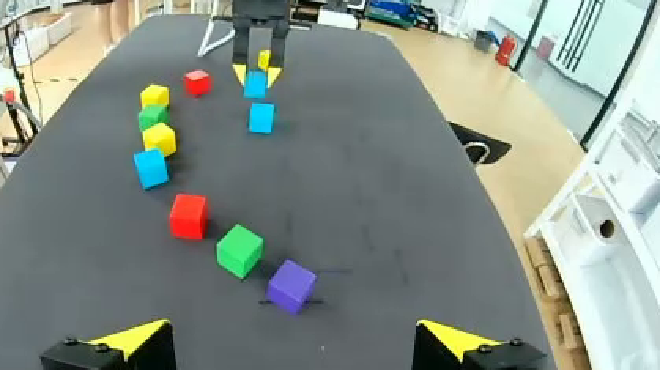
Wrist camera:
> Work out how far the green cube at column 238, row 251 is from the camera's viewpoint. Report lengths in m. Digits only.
0.278
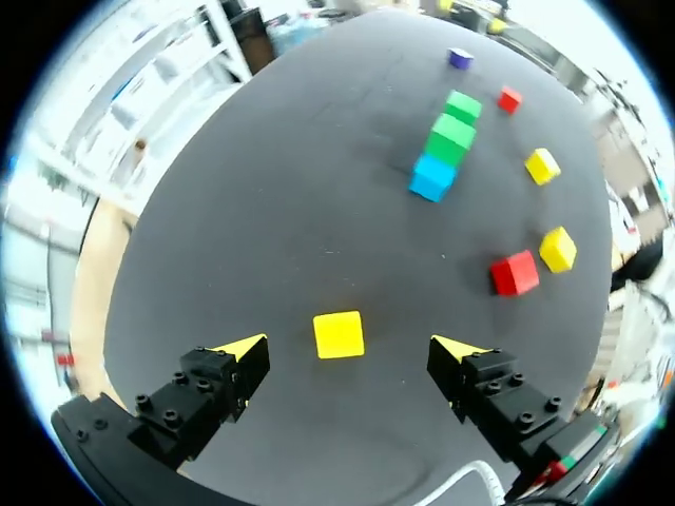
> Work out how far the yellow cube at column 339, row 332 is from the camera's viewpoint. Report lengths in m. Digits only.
0.145
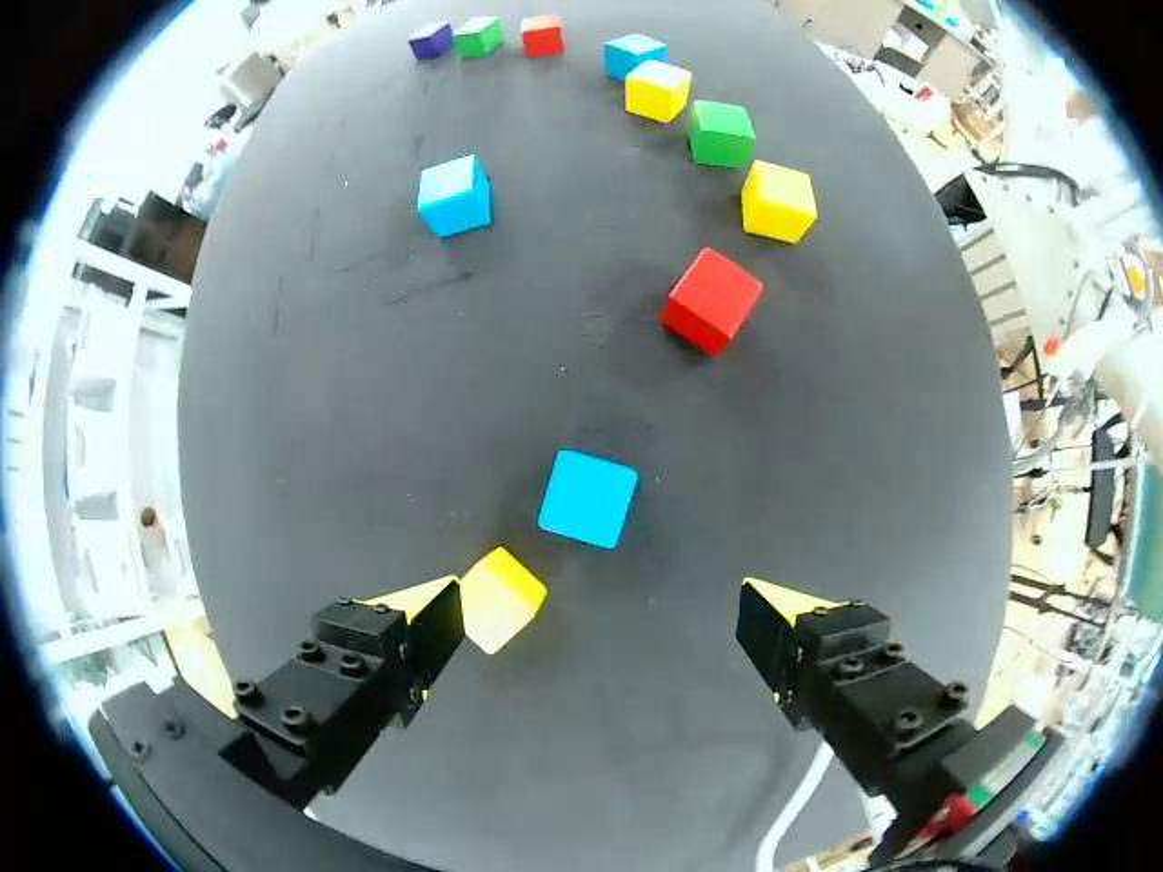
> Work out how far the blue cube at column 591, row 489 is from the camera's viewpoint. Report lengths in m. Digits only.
0.137
